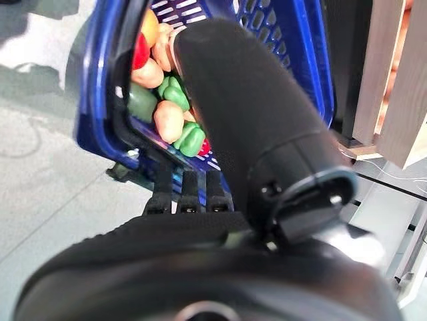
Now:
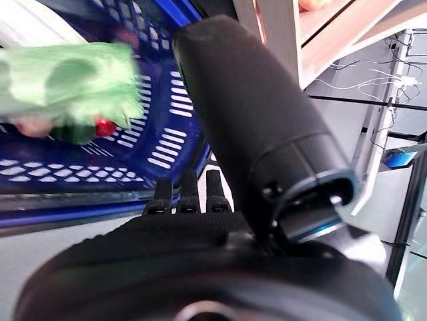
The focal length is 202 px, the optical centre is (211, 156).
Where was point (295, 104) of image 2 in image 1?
on the gripper
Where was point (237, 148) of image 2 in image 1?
on the gripper
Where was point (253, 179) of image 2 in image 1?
on the gripper
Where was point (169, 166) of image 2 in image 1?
hidden
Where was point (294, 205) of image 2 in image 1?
on the gripper
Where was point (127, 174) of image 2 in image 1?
hidden
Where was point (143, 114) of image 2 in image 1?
hidden
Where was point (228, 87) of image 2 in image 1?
on the gripper
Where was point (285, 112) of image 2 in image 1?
on the gripper
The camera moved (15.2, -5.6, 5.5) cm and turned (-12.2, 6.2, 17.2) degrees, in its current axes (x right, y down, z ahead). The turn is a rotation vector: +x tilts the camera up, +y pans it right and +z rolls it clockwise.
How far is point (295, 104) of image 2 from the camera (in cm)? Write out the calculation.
Match in image 1: it moves with the camera, so can't triangulate
Estimated depth ≈ 5.7 cm
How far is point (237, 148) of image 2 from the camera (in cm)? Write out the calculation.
Match in image 1: it moves with the camera, so can't triangulate
Estimated depth ≈ 5.8 cm
